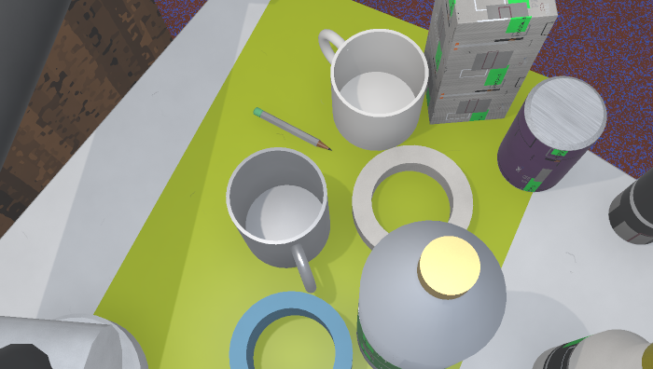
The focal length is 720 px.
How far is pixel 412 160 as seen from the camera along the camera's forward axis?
68.1cm

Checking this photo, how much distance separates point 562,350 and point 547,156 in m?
0.158

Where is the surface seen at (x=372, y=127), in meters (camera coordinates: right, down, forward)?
(0.042, -0.052, 0.653)

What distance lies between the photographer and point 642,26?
1691 millimetres

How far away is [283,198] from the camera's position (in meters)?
0.694

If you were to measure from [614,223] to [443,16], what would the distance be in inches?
10.05

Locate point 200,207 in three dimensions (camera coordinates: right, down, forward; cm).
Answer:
(-12.4, 2.2, 69.8)

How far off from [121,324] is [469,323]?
0.384 metres

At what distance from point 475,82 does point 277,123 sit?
0.200 metres

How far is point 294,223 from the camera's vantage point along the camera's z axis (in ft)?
2.251

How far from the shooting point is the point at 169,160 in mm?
714

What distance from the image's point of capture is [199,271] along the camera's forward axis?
67.9cm

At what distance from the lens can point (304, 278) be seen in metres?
0.594

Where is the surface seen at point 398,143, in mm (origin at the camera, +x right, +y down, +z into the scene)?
(71, -40, 709)

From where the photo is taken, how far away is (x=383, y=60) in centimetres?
70.7

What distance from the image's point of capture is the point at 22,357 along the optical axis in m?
0.497
